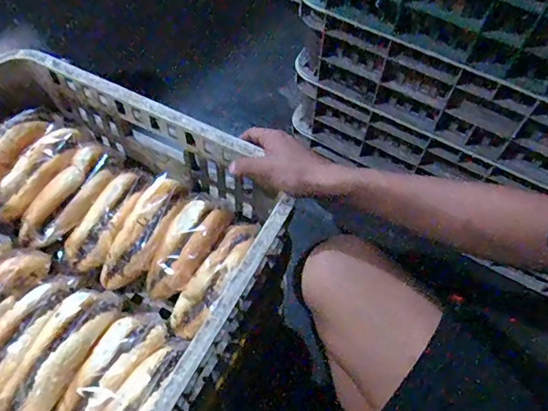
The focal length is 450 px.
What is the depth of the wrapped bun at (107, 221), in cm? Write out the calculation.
Endpoints: (131, 171), (74, 269)
Actual size ~ 13.6 cm
Size in the image = sqrt((131 - 74)**2 + (269 - 171)**2) = 113 px
Depth = focal length * actual size / size in the image = 450 * 13.6 / 113 = 54.2 cm
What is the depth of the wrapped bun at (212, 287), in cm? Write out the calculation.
Endpoints: (244, 223), (175, 335)
Actual size ~ 14.4 cm
Size in the image = sqrt((244 - 175)**2 + (335 - 223)**2) = 132 px
Depth = focal length * actual size / size in the image = 450 * 14.4 / 132 = 49.1 cm
